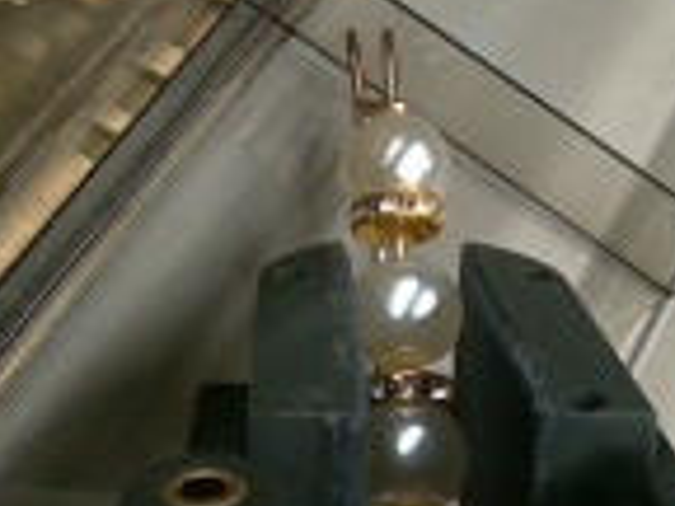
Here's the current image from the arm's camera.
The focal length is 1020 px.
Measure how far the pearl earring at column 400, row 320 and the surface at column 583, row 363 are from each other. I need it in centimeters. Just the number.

2.1

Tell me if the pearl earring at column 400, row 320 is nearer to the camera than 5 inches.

yep

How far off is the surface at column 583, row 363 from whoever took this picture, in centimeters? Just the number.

8.1

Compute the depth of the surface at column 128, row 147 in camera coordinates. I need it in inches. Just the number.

5.1

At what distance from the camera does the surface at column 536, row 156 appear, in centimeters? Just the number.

14.0

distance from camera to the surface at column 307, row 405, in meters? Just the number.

0.077

